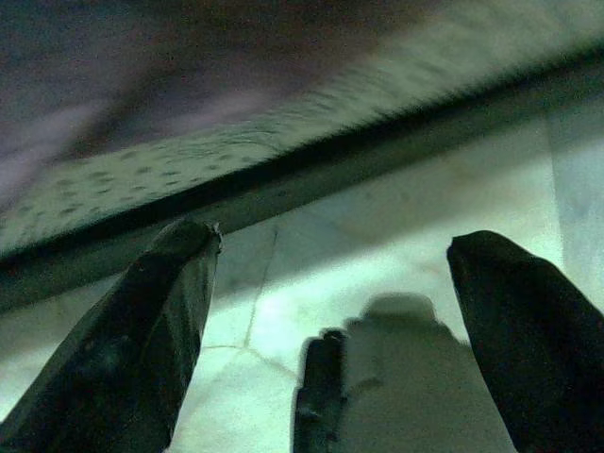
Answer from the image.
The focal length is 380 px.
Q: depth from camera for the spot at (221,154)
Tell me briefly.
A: 0.221 meters or so.
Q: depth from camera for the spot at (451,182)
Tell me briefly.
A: 0.491 meters or so.
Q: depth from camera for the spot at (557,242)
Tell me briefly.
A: 0.476 meters or so.
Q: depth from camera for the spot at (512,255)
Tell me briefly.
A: 0.079 meters or so.
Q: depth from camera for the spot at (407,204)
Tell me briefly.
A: 0.493 meters or so.
